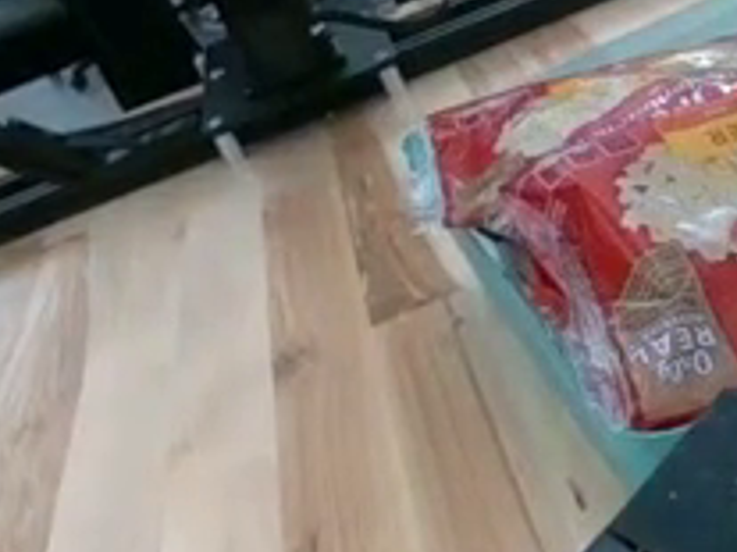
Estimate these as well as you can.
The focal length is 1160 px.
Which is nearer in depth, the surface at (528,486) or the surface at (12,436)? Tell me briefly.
The surface at (528,486) is closest.
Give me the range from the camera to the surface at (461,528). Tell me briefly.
36.8 cm from the camera.
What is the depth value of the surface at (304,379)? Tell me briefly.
Its depth is about 49.3 cm.
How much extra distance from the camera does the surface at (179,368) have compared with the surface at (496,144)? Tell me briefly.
13.9 cm farther.
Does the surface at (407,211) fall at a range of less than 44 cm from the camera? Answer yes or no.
no
